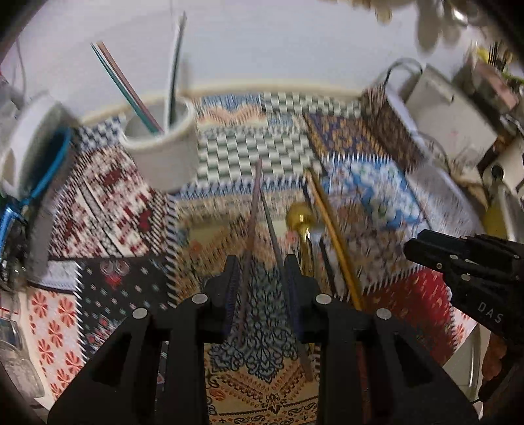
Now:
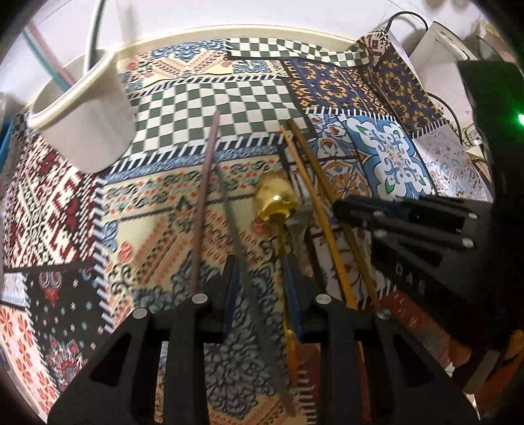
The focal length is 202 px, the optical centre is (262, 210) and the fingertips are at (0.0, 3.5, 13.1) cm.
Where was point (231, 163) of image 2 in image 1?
[271, 195]
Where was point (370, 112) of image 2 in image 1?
[370, 156]
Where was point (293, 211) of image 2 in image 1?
[312, 227]
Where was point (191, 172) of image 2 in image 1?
[244, 199]
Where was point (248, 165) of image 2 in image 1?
[282, 197]
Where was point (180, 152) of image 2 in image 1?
[236, 185]
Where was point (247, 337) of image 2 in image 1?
[281, 308]
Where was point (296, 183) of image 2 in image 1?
[314, 210]
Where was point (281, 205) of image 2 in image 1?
[304, 223]
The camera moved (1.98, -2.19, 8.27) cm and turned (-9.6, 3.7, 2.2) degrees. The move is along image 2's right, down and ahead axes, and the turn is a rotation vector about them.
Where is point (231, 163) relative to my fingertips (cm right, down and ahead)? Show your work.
In image 1: (271, 195)
Lens distortion: small
Without the rotation = (271, 195) rotated by (9.6, -3.7, -2.2) degrees = (257, 160)
Shift in x = 257 - 231 = 26 px
Pixels from centre = 257 - 262 = -5 px
Depth = (focal length × move right - pixels from centre × move ahead) / shift = (202 × 1.98 - (-5) × 8.27) / 26 = (399.96 - (-41.35)) / 26 = 441.31 / 26 = 17.0 cm
Right of the camera ≈ -2.7 cm
Down from the camera ≈ -4.1 cm
Offset = (right, down, depth) - fingertips = (-2.7, -4.1, 17.0) - (0.0, 3.5, 13.1) = (-2.7, -7.6, 3.9) cm
Would closing now pinch that exact spot? no
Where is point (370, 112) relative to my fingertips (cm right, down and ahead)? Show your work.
In image 1: (370, 156)
Lens distortion: too large to triangulate
Estimated depth ≈ 22.9 cm
Right of the camera ≈ 15.2 cm
Down from the camera ≈ -13.8 cm
Offset = (right, down, depth) - fingertips = (15.2, -13.8, 22.9) - (0.0, 3.5, 13.1) = (15.2, -17.3, 9.8) cm
Would closing now pinch that exact spot? no
